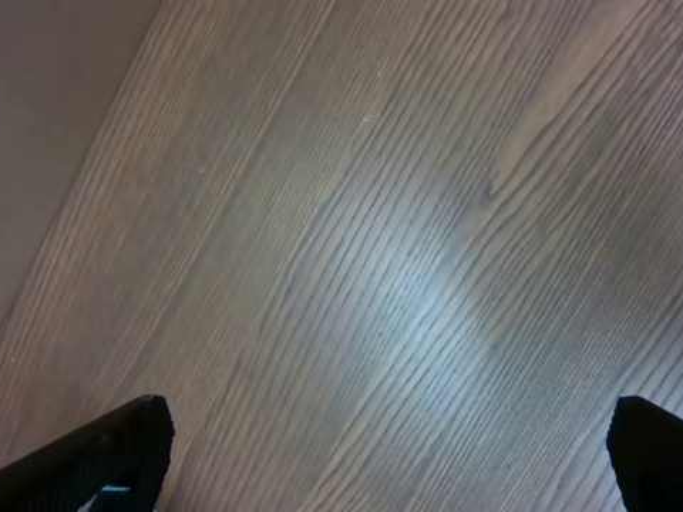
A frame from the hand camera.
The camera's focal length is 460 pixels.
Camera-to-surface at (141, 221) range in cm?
47.8
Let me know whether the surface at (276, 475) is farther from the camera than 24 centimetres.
yes
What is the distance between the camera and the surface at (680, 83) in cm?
33.0
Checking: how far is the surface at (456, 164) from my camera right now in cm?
38.3
